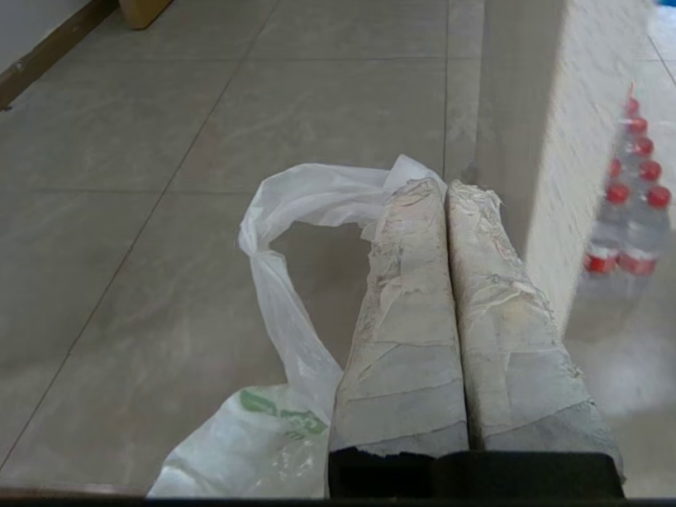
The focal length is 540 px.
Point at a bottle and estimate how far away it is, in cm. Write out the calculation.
Position in the image: (648, 209)
Opposite edges: (624, 237), (663, 245)
Span in the image = sqrt((663 - 624)^2 + (245 - 237)^2) = 40 px
Actual span ≈ 6.1 cm
Distance = focal length * actual span / span in the image = 540 * 6.1 / 40 = 82.3 cm
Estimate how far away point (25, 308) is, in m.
0.952
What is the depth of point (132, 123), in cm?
137.7
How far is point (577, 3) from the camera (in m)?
0.253
